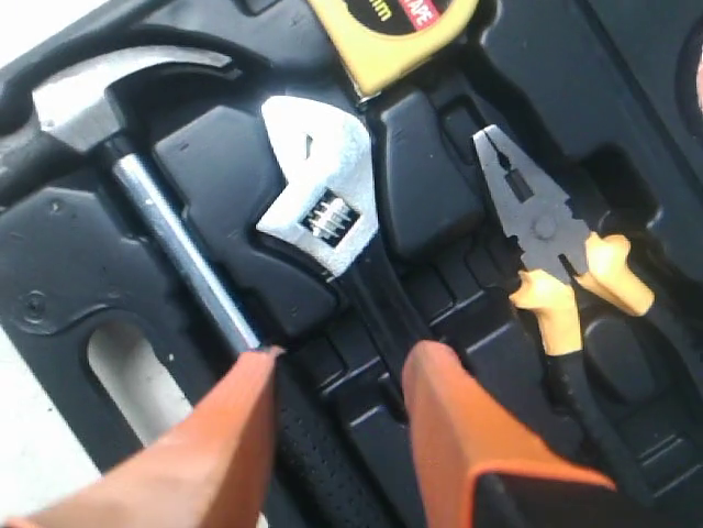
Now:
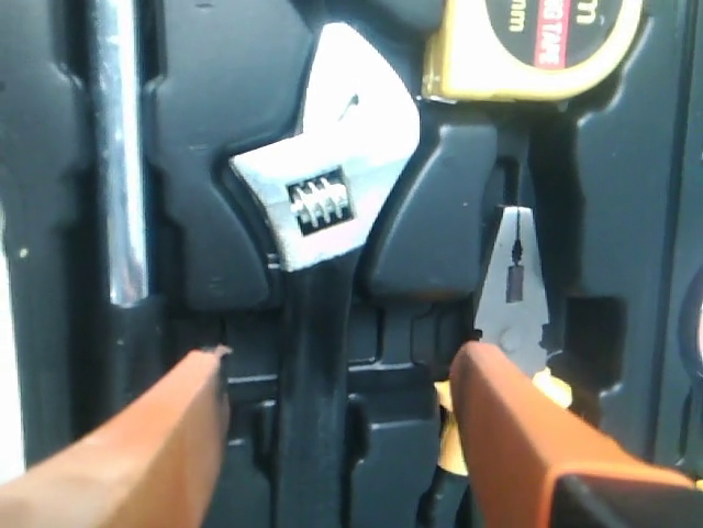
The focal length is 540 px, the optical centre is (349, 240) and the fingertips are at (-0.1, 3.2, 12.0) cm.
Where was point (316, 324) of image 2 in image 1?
[379, 302]
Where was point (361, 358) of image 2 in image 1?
[443, 307]
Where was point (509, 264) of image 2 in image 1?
[503, 174]
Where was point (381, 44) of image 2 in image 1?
[308, 90]
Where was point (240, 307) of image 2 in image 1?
[321, 319]
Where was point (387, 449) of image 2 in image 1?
[489, 361]
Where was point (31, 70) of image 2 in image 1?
[114, 250]
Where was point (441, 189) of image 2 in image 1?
[407, 156]
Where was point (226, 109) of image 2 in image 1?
[235, 199]
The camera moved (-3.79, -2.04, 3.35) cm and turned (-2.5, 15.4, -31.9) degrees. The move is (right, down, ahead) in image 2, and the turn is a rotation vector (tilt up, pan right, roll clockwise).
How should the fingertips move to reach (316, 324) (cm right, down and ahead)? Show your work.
Same point in image 1: (379, 302)
Lens distortion: small
Without the rotation = (379, 302) rotated by (2.5, -15.4, 31.9) degrees = (208, 247)
Disparity in x = 208 - 316 = -108 px
Pixels from centre = 208 - 349 = -141 px
Depth = (focal length * move right - pixels from centre * move ahead) / disparity = (540 * (-3.79) - (-141) * 3.35) / (-108) = (-2046.6 - (-472.35)) / (-108) = -1574.25 / (-108) = 14.6 cm
Right of the camera = (x - centre x) * depth / focal length = (316 - 349) * 14.6 / 540 = -0.9 cm
Down from the camera = (y - centre y) * depth / focal length = (324 - 240) * 14.6 / 540 = 2.3 cm
Offset = (right, down, depth) - fingertips = (-0.9, 2.3, 14.6) - (-0.1, 3.2, 12.0) = (-0.8, -0.9, 2.6) cm
Would closing now pinch that exact spot? no
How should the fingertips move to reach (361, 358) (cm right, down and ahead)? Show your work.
Same point in image 1: (443, 307)
Lens distortion: small
Without the rotation = (443, 307) rotated by (2.5, -15.4, 31.9) degrees = (261, 284)
Disparity in x = 261 - 361 = -100 px
Pixels from centre = 261 - 349 = -88 px
Depth = (focal length * move right - pixels from centre * move ahead) / disparity = (540 * (-3.79) - (-88) * 3.35) / (-100) = (-2046.6 - (-294.8)) / (-100) = -1751.8 / (-100) = 17.5 cm
Right of the camera = (x - centre x) * depth / focal length = (361 - 349) * 17.5 / 540 = 0.4 cm
Down from the camera = (y - centre y) * depth / focal length = (358 - 240) * 17.5 / 540 = 3.8 cm
Offset = (right, down, depth) - fingertips = (0.4, 3.8, 17.5) - (-0.1, 3.2, 12.0) = (0.5, 0.6, 5.5) cm
Would closing now pinch that exact spot? no
